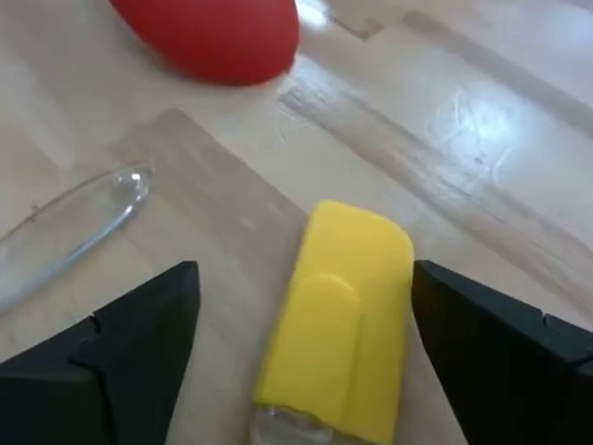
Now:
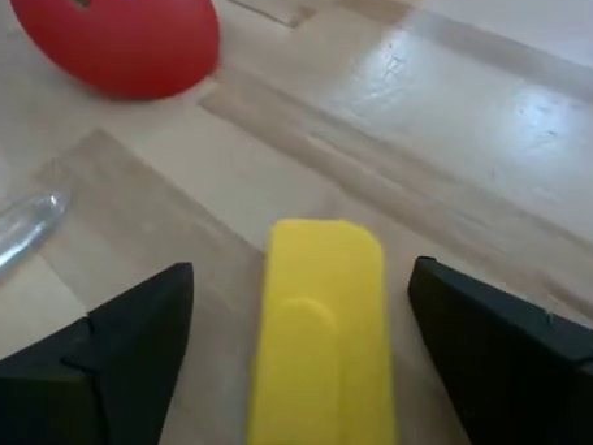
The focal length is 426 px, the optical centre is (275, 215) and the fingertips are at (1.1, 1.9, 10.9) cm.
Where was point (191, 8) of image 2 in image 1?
out of view
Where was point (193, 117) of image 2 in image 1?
[275, 112]
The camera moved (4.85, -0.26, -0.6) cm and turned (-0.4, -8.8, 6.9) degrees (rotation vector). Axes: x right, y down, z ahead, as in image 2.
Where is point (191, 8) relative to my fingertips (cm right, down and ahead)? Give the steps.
Same point in image 1: out of view, so can't triangulate
Estimated depth ≈ 15.7 cm
Right of the camera = (x − centre x) × depth ÷ focal length = (191 − 275) × 15.7 ÷ 426 = -3.1 cm
Down from the camera = (y − centre y) × depth ÷ focal length = (8 − 215) × 15.7 ÷ 426 = -7.6 cm
Offset = (right, down, depth) − fingertips = (-3.1, -7.6, 15.7) − (1.1, 1.9, 10.9) = (-4.2, -9.5, 4.8) cm
Between the fingers? no
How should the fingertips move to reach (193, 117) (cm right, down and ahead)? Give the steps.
Same point in image 1: (275, 112)
Lens distortion: small
With the camera's turn undone = (275, 112) rotated by (0.4, 8.8, -6.9) degrees = (328, 105)
Parallax in x = 328 − 193 = 135 px
Pixels from centre = 328 − 275 = 53 px
Depth = (focal length × move right − pixels from centre × move ahead) ÷ parallax = (426 × 4.85 − 53 × (-0.6)) ÷ 135 = (2066.1 − (-31.8)) ÷ 135 = 2097.9 ÷ 135 = 15.5 cm
Right of the camera = (x − centre x) × depth ÷ focal length = (193 − 275) × 15.5 ÷ 426 = -3.0 cm
Down from the camera = (y − centre y) × depth ÷ focal length = (117 − 215) × 15.5 ÷ 426 = -3.6 cm
Offset = (right, down, depth) − fingertips = (-3.0, -3.6, 15.5) − (1.1, 1.9, 10.9) = (-4.1, -5.5, 4.6) cm
Between the fingers? no
